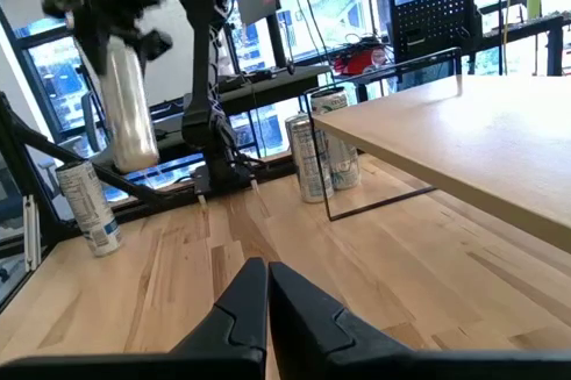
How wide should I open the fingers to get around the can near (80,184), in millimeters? Roughly 53 mm.
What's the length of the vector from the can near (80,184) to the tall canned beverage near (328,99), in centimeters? Roughly 40.2 cm.
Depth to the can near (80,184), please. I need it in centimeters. Roughly 58.8 cm.
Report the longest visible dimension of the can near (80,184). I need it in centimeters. Roughly 15.9 cm.
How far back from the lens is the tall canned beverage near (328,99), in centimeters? Roughly 56.2 cm.
